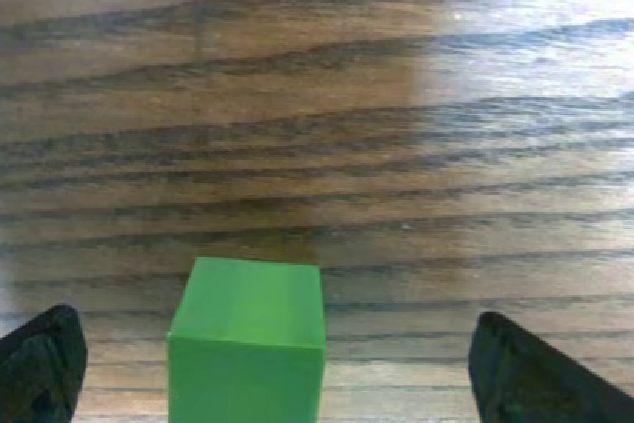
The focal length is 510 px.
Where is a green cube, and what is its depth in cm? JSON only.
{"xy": [248, 356], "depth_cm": 8.2}
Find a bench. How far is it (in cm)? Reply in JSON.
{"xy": [277, 85], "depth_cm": 9.4}
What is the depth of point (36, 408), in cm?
6.8
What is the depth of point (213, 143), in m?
0.098
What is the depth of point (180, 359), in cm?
8.2
